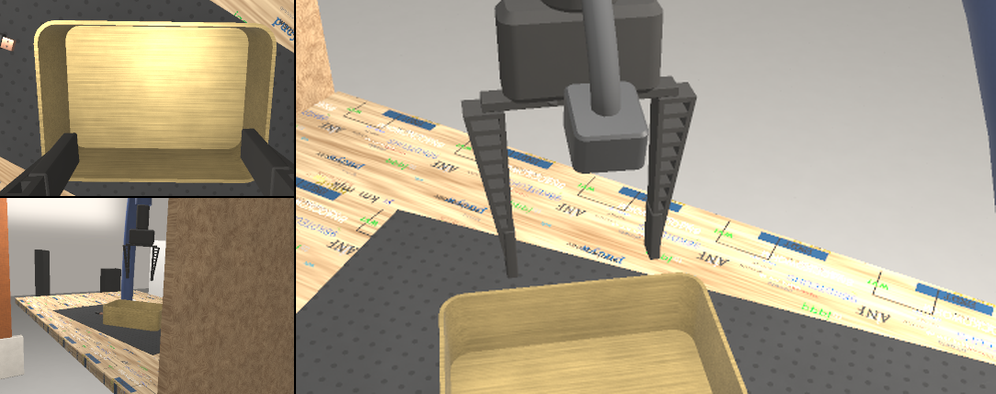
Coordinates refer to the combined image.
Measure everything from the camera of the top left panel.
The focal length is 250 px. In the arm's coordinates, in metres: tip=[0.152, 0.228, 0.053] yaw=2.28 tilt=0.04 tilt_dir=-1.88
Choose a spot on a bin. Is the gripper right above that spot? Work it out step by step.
Bin: pixel (155, 96)
Going straight down, the gripper lands at: (161, 83)
Offset right in the image ≈ -0.008 m
Offset up in the image ≈ -0.014 m
Image right, in the arm's axes = (cos(yaw), sin(yaw)) = (cos(2.28), sin(2.28)) = (-0.651, 0.759)
Image up, in the arm's axes = (-sin(yaw), cos(yaw)) = (-0.759, -0.651)
Move = offset right × image right + offset up × image up = -0.008 × (-0.651, 0.759) + (-0.014) × (-0.759, -0.651) = (0.016, 0.003) m
Target = tip + move = (0.152, 0.228) + (0.016, 0.003) = (0.168, 0.231) m
Distance to move = √(0.016² + 0.003²) = 0.016 m
Lined up (within 0.02 m)? 0.016 < 0.02, so yes
